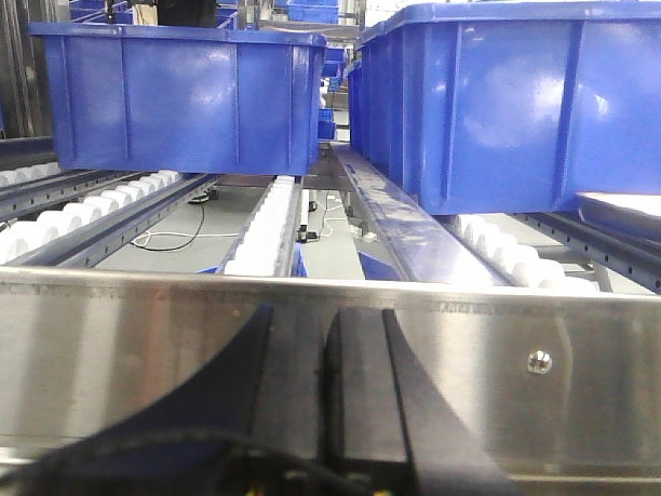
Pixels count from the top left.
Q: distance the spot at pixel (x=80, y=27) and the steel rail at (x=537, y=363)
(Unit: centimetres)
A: 62.8 cm
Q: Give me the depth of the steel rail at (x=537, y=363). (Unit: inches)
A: 8.1 in
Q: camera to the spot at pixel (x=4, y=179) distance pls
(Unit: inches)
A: 22.1 in
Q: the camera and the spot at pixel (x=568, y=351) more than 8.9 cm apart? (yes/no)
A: yes
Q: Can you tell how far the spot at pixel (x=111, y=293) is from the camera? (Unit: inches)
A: 7.8 in
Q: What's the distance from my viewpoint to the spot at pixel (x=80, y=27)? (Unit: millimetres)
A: 612 mm
